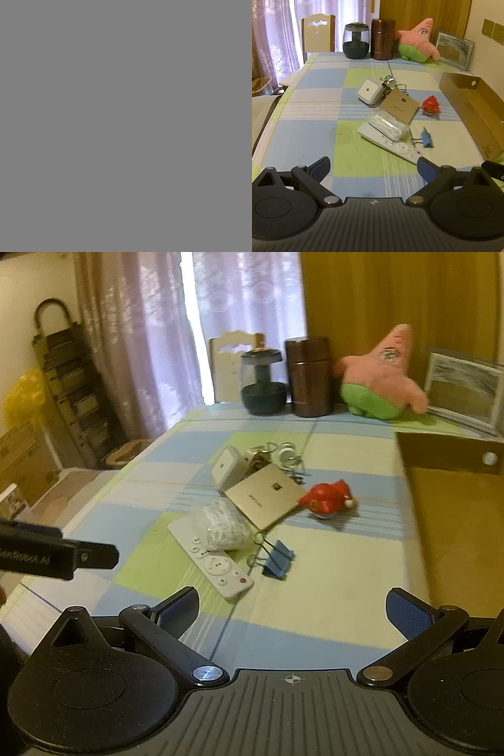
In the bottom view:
d(the blue binder clip seen at <278, 559>, the open cardboard box seen at <483, 524>): 0.281 m
length (the red toy fish seen at <326, 498>): 0.066 m
the blue binder clip seen at <278, 559> depth value: 0.323 m
